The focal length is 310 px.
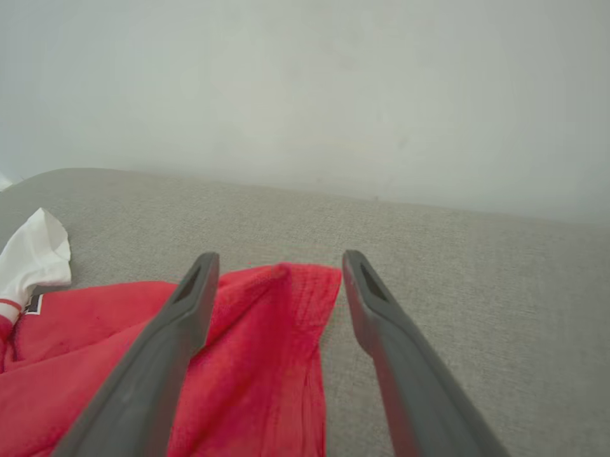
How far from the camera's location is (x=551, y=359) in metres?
0.159

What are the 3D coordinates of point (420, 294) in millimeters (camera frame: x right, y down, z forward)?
(77, 44, 206)

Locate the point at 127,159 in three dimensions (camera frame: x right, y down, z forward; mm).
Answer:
(-365, -143, 634)

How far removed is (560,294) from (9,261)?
411 millimetres

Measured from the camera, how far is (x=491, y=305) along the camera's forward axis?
191 millimetres

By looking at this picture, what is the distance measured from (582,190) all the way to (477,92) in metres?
0.176

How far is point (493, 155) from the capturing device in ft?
1.281

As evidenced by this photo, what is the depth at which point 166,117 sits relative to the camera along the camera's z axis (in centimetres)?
53.5

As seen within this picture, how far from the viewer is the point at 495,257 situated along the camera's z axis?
225 millimetres

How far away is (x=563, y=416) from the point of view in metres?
0.138

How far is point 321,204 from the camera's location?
31.5 centimetres

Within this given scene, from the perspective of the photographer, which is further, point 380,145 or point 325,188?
point 325,188

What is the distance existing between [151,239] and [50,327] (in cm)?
11.6

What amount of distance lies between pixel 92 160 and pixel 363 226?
2.192 feet

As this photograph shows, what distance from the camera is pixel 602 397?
0.141 metres

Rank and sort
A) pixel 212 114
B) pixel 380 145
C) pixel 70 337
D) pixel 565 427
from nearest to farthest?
pixel 565 427 → pixel 70 337 → pixel 380 145 → pixel 212 114

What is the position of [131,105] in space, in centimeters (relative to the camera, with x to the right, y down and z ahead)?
(-30.5, -21.7, 54.6)

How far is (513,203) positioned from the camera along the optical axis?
415mm

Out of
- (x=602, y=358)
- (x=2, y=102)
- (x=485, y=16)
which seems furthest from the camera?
(x=2, y=102)

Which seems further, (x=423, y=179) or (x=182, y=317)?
(x=423, y=179)

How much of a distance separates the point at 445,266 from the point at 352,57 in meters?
0.284

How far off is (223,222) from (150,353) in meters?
0.250

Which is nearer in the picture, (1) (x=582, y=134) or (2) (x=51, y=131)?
(1) (x=582, y=134)
